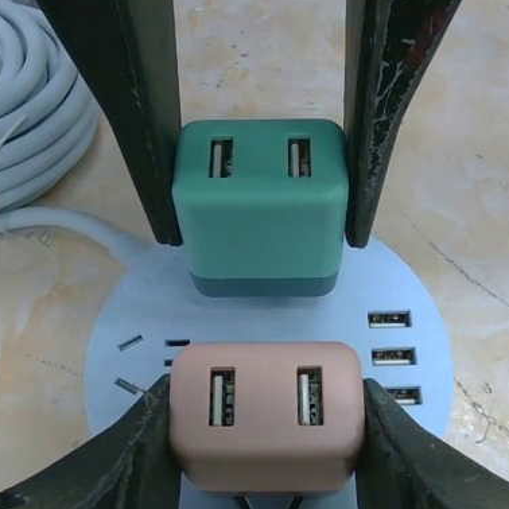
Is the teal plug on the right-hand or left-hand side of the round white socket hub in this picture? Right.
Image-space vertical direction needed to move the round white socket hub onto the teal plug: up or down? Up.
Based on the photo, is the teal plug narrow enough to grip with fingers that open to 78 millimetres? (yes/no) Yes.
